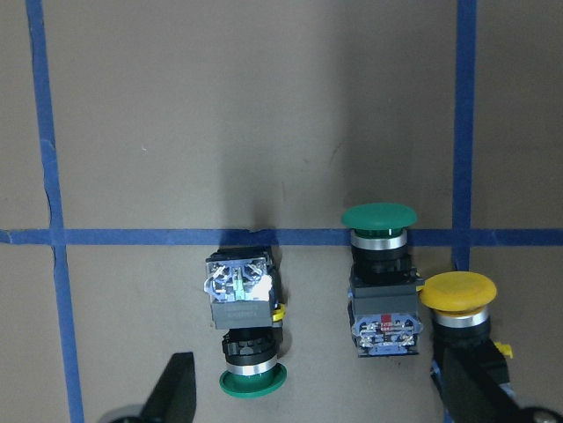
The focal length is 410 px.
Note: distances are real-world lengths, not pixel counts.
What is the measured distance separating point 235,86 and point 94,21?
0.09 meters

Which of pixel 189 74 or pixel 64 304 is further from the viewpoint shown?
pixel 64 304

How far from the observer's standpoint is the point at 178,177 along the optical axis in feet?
0.79

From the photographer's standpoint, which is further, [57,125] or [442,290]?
[57,125]

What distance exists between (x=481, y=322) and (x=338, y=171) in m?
0.11

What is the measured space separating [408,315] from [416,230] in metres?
0.05

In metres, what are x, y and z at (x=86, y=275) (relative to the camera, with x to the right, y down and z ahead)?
(-0.123, 0.039, 0.255)

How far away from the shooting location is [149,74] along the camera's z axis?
9.15 inches

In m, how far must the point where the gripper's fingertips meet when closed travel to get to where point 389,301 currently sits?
0.07

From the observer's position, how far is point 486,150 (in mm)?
223

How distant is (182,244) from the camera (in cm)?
24.6

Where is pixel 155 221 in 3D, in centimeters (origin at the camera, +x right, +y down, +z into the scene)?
(-7.7, 0.5, 24.6)

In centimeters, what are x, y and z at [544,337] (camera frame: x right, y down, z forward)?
(15.2, 7.3, 23.8)

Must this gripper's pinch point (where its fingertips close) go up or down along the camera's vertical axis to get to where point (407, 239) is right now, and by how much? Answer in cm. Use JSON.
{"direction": "up", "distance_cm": 4.2}

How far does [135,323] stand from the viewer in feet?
0.84

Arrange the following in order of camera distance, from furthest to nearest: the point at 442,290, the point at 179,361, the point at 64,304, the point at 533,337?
the point at 64,304 → the point at 533,337 → the point at 442,290 → the point at 179,361

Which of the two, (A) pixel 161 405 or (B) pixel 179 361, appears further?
(B) pixel 179 361

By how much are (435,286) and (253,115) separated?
137 millimetres

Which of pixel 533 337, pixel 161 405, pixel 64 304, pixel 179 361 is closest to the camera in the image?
pixel 161 405

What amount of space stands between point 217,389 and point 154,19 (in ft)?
0.73

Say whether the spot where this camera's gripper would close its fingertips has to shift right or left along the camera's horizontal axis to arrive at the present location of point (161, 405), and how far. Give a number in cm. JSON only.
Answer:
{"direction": "left", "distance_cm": 4.6}

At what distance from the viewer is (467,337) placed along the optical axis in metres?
0.21

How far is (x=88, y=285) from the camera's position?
255 mm

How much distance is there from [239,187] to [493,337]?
6.86 inches

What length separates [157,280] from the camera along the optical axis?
251 millimetres

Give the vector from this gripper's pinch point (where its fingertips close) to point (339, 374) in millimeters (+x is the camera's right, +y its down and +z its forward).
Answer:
(22, 42, 91)

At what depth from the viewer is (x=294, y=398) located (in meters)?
0.26
